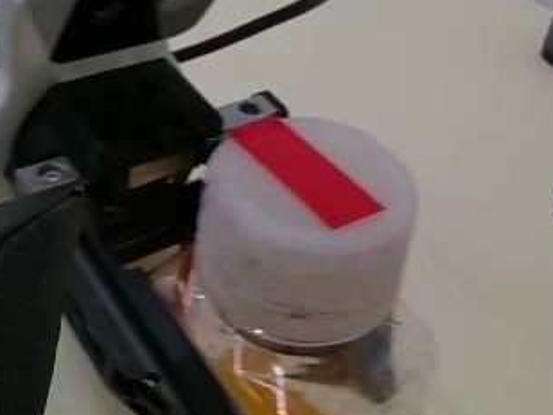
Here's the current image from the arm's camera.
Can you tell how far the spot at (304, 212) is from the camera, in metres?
The spot at (304, 212) sits 0.126 metres from the camera.

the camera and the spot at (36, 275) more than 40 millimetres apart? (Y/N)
Y.

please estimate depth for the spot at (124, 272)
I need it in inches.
From where the picture was taken, the spot at (124, 272) is about 6.2 inches away.

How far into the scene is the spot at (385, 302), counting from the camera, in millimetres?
The range from the camera to the spot at (385, 302) is 132 millimetres.

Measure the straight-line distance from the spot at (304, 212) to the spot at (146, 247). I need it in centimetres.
A straight line from the spot at (304, 212) to the spot at (146, 247) would be 6.9 centimetres long.

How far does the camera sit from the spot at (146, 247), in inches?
Relative to the camera, the spot at (146, 247) sits at a depth of 7.2 inches.

